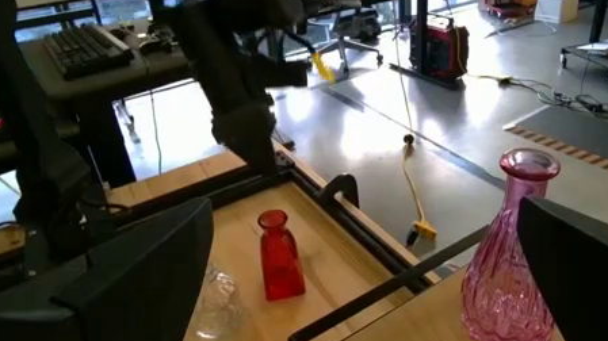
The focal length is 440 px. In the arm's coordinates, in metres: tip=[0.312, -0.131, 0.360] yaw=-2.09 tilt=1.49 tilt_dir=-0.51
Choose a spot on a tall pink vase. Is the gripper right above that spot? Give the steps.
Tall pink vase: at (505, 314)
Where the gripper would land: below the picture
Gap right in the picture ≈ 0.095 m
Gap up in the picture ≈ 0.129 m
Picture right, in the arm's axes = (cos(yaw), sin(yaw)) = (cos(-2.09), sin(-2.09)) = (-0.496, -0.868)
Picture up, in the arm's axes = (-sin(yaw), cos(yaw)) = (0.868, -0.496)
Move = gap right × picture right + gap up × picture up = 0.095 × (-0.496, -0.868) + 0.129 × (0.868, -0.496) = (0.065, -0.146) m
Target = tip + move = (0.312, -0.131) + (0.065, -0.146) = (0.377, -0.277) m
Length of the move = √(0.065² + (-0.146)²) = 0.160 m
Lined up (within 0.02 m)? 0.160 ≥ 0.02, so no
